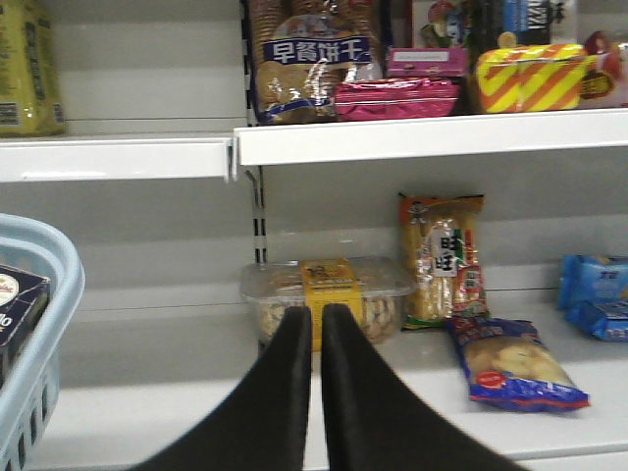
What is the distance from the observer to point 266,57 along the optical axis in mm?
629

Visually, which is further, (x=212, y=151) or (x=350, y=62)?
(x=350, y=62)

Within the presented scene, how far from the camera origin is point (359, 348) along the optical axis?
94mm

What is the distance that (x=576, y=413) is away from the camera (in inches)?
19.79

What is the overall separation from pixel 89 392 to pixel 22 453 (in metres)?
0.338

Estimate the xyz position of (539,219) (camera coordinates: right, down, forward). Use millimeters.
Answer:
(357, 0, 774)

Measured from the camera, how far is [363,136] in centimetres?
38.9

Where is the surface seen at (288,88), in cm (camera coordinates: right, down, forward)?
(-3.0, -16.6, 62.1)

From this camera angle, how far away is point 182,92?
713mm

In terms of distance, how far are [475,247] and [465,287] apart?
62 millimetres

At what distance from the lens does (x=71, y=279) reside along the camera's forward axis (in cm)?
29.4

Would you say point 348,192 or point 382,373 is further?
point 348,192

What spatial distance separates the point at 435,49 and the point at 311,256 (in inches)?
14.20

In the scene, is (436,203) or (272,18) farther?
(436,203)

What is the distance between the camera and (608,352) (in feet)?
2.029

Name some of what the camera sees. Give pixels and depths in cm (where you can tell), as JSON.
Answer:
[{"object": "clear snack tub", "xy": [329, 294]}, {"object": "blue bag", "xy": [511, 362], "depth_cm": 53.7}, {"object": "tall snack pack", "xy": [444, 257], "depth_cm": 70.9}, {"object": "box", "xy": [19, 304], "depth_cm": 27.5}]

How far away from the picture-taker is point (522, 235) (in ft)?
2.550

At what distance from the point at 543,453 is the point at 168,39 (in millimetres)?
676
